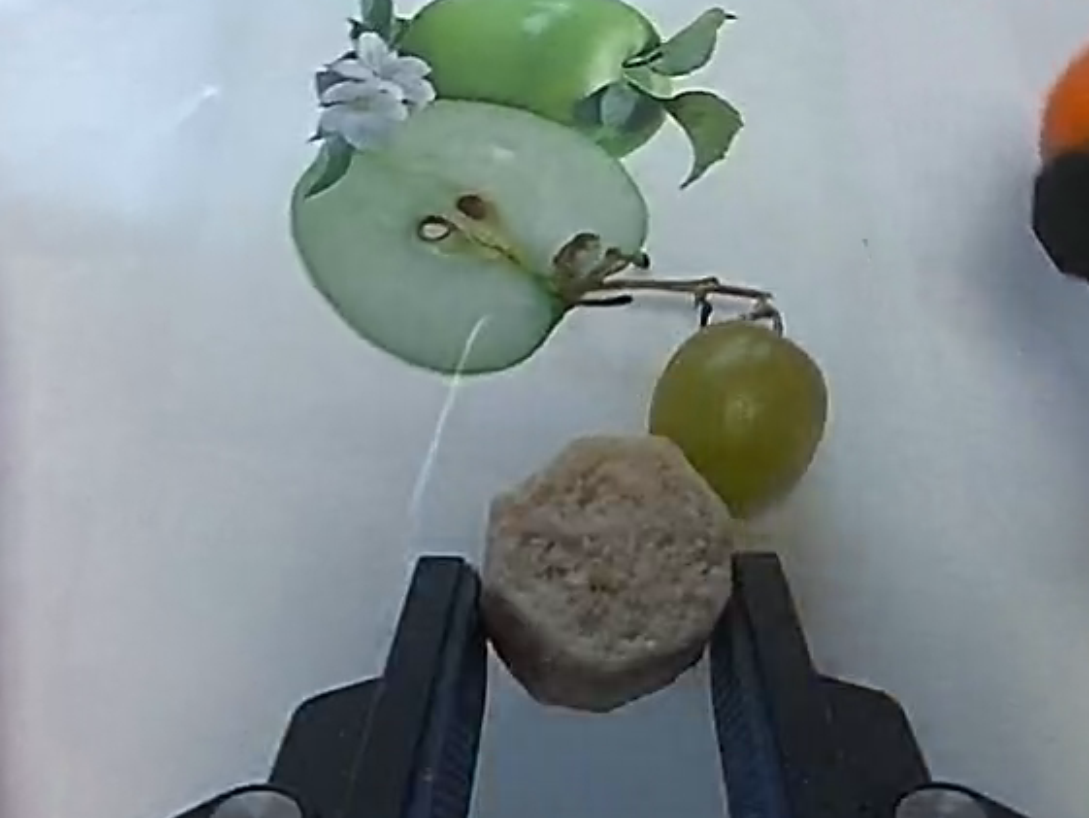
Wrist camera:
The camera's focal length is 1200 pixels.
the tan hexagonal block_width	26 mm.
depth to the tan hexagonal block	107 mm.
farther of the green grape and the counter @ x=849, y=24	The counter.
